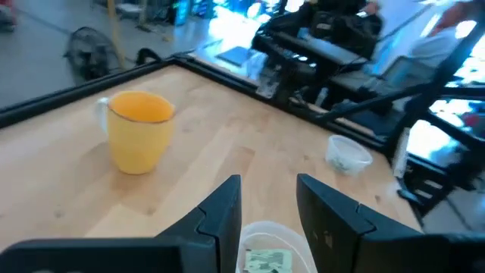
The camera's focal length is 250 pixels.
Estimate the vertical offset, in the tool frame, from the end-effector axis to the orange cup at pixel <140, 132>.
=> 4.2 cm down
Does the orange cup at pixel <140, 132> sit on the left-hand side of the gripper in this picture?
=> yes
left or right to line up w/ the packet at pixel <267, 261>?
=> right
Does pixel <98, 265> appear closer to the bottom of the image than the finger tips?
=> yes
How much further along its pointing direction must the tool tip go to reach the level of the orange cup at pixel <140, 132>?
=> 19.5 cm
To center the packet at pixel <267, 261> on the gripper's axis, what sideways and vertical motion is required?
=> 1.6 cm right, then 17.4 cm down
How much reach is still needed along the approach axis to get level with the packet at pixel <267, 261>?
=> 12.1 cm
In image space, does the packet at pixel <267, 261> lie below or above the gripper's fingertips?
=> below
